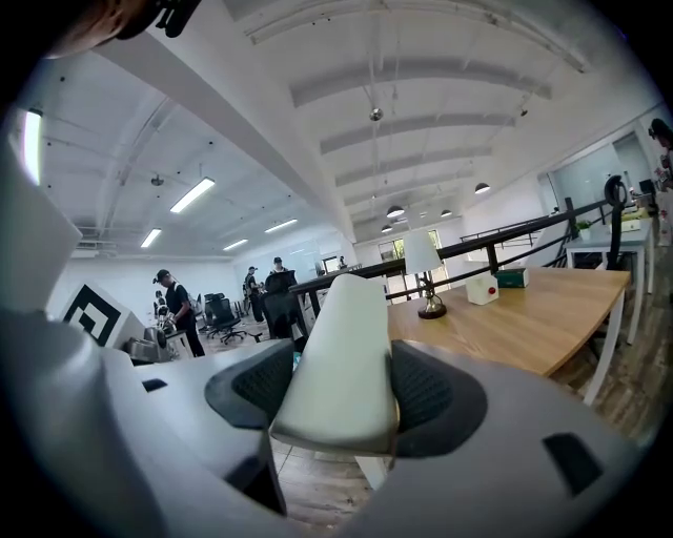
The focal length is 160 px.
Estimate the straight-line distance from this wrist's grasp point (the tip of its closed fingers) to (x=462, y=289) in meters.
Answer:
1.003

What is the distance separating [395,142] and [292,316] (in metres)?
4.262

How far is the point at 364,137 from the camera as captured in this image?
113.55 inches

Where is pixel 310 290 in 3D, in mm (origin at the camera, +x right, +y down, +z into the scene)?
(-217, 185, 1173)

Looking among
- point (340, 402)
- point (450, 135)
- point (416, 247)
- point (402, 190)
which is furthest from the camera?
point (402, 190)

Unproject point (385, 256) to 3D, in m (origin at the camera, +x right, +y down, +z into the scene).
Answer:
(1.975, -0.389, 6.708)

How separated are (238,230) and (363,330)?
276.64 inches

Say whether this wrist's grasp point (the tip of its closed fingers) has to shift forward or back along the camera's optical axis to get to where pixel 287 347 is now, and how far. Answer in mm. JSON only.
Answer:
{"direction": "back", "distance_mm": 23}

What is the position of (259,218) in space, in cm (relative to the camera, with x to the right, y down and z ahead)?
(-292.9, -174.6, 529.9)

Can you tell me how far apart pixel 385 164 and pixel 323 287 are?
14.623 feet

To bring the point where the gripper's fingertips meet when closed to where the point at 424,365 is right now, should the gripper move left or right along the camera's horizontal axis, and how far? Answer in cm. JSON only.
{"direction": "right", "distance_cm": 4.7}

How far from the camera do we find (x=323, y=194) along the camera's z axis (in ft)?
9.187

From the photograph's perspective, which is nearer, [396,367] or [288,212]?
[396,367]

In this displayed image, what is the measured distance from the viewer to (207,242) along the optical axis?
515.7 centimetres

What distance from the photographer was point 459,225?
5.491 metres

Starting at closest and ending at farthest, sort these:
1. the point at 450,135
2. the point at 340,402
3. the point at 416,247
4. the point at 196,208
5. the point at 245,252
the point at 340,402 < the point at 416,247 < the point at 450,135 < the point at 196,208 < the point at 245,252

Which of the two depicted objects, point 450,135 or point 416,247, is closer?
point 416,247

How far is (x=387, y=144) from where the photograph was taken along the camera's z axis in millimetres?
3196

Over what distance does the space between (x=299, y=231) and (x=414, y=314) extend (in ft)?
19.174

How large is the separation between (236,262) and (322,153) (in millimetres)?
5547

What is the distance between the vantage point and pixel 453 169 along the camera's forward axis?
166.85 inches

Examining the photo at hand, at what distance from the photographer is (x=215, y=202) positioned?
359.5 centimetres

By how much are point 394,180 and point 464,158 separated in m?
2.348

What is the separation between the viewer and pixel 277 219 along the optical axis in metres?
5.417

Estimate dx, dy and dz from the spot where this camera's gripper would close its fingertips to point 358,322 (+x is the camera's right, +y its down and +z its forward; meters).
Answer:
(0.020, -0.013, 0.001)

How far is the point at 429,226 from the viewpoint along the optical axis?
19.583 ft

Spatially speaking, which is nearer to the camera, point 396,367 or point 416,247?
point 396,367
